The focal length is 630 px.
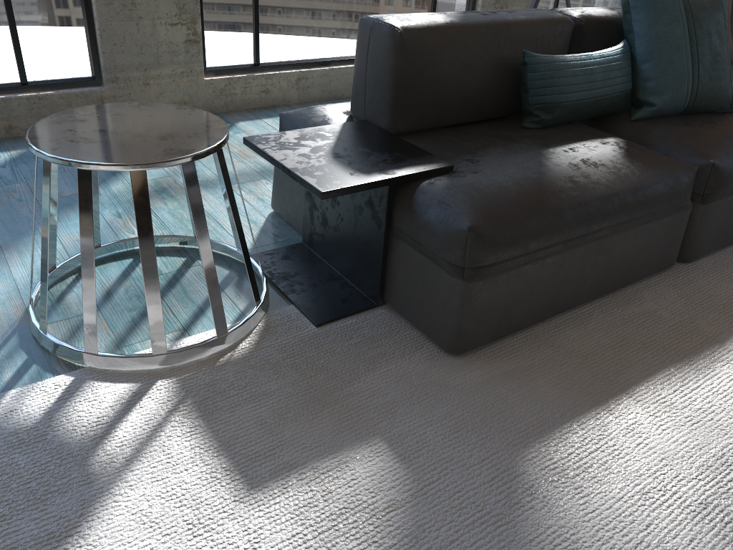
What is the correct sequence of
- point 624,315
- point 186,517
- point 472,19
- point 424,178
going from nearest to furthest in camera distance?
point 186,517
point 424,178
point 624,315
point 472,19

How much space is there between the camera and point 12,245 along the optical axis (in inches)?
76.1

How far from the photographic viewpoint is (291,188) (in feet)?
6.84

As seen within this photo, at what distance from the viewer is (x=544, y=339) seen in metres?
1.70

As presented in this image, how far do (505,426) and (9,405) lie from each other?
1.07 meters

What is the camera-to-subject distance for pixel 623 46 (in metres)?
2.22

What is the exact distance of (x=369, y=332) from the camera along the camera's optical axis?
5.47 feet

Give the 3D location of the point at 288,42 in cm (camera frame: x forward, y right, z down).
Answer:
(332, -41, -121)

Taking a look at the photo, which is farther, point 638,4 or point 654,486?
point 638,4

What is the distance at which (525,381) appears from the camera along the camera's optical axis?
1541 mm

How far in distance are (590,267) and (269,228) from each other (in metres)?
1.03

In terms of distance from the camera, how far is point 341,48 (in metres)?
3.51

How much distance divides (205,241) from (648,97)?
162 centimetres

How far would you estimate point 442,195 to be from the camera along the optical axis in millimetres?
1558

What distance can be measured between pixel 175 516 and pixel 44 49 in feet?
7.60

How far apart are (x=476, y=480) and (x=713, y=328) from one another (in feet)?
3.16

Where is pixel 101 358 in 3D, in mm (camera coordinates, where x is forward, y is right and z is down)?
(1464, -612, 192)

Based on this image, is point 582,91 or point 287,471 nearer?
point 287,471

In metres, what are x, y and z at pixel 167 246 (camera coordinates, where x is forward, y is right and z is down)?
(1.99, -0.63, -0.09)

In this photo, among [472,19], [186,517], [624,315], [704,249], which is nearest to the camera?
[186,517]

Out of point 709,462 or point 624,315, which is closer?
point 709,462

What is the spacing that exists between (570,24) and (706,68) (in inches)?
19.9

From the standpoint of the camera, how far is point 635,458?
53.0 inches
